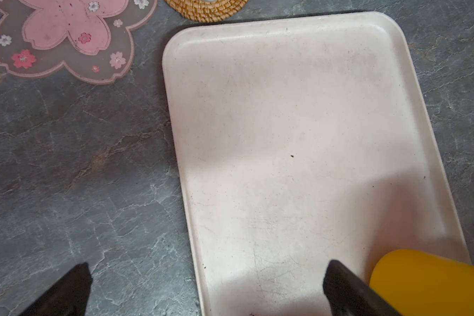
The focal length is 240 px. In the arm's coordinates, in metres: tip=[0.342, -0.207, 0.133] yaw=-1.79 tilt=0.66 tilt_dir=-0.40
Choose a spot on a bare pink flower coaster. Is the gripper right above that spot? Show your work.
Bare pink flower coaster: at (69, 3)
Spot straight below the gripper: (186, 229)
Gap right in the image: about -0.113 m
Gap up in the image: about 0.193 m
Image right, in the arm's axes = (cos(yaw), sin(yaw)) = (cos(-1.79), sin(-1.79)) = (-0.217, -0.976)
Image up, in the arm's axes = (-sin(yaw), cos(yaw)) = (0.976, -0.217)
Move = gap right * image right + gap up * image up = -0.113 * (-0.217, -0.976) + 0.193 * (0.976, -0.217) = (0.213, 0.068) m
Target = tip + move = (0.342, -0.207) + (0.213, 0.068) = (0.555, -0.139) m
Distance to move = sqrt(0.213^2 + 0.068^2) = 0.224 m
Lined up (within 0.02 m)? 0.224 >= 0.02, so no
